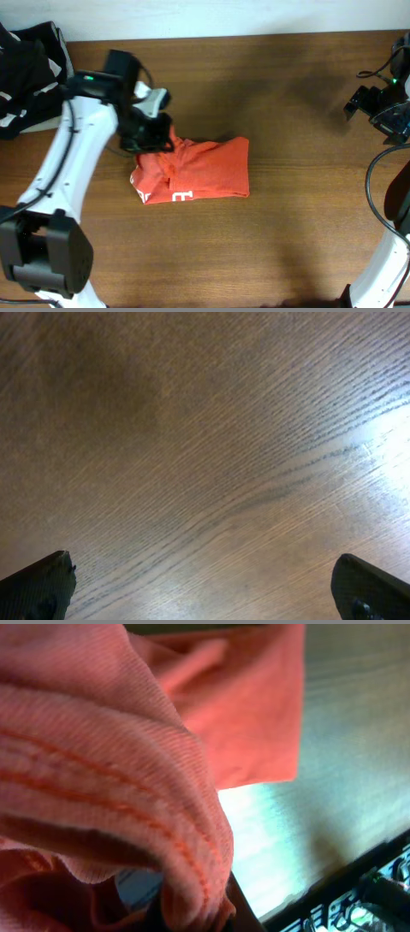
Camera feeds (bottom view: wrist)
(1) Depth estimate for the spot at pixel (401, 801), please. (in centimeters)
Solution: 48.0
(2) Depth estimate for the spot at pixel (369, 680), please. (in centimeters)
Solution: 34.1
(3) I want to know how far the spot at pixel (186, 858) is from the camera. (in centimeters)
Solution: 6.9
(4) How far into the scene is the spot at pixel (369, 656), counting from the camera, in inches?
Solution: 12.9
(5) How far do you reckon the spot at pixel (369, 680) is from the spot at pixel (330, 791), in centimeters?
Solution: 14.7
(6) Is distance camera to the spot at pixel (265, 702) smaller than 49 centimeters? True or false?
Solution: True.
